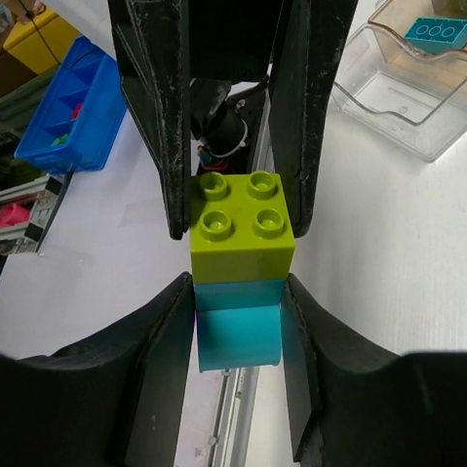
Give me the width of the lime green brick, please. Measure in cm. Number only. 3.1
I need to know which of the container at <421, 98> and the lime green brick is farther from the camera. container
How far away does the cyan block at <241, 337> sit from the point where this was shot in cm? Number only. 14.2
